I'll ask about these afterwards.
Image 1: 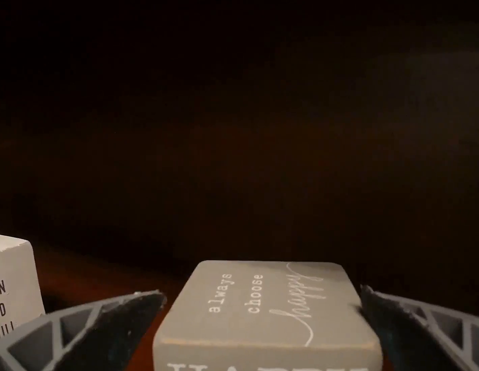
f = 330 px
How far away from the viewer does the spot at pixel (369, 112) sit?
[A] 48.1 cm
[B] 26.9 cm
[B] 26.9 cm
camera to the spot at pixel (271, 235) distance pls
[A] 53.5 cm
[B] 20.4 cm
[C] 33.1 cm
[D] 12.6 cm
[C] 33.1 cm
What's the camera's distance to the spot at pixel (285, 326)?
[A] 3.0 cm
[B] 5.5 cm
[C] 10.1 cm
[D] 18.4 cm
[C] 10.1 cm
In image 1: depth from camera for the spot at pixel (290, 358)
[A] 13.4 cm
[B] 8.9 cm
[B] 8.9 cm
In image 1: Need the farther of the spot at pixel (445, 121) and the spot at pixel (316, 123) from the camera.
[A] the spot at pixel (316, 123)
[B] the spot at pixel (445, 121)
[A] the spot at pixel (316, 123)
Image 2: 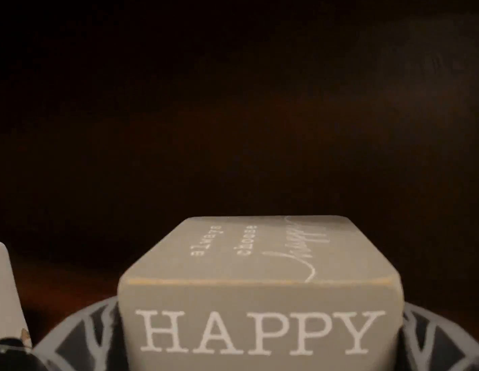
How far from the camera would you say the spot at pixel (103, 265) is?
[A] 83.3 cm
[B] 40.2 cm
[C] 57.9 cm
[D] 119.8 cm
[B] 40.2 cm
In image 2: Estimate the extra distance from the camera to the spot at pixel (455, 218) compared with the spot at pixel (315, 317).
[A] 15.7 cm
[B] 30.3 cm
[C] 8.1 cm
[A] 15.7 cm
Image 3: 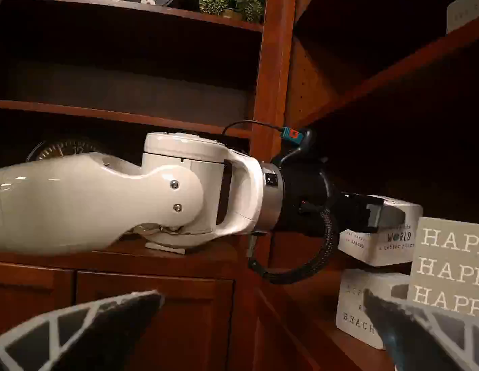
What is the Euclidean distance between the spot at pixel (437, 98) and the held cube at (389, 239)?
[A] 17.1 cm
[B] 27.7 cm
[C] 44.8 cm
[A] 17.1 cm
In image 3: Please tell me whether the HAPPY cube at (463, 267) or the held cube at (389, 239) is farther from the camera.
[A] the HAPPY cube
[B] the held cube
[B] the held cube
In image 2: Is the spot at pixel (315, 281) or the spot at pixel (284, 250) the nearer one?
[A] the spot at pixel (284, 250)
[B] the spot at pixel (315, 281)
[B] the spot at pixel (315, 281)
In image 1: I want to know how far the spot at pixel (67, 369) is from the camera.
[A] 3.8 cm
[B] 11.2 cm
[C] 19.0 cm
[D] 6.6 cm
[D] 6.6 cm
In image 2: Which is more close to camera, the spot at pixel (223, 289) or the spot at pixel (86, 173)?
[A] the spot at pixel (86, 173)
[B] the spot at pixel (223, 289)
[B] the spot at pixel (223, 289)
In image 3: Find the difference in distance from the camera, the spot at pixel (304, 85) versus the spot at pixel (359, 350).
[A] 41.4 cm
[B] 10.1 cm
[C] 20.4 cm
[A] 41.4 cm
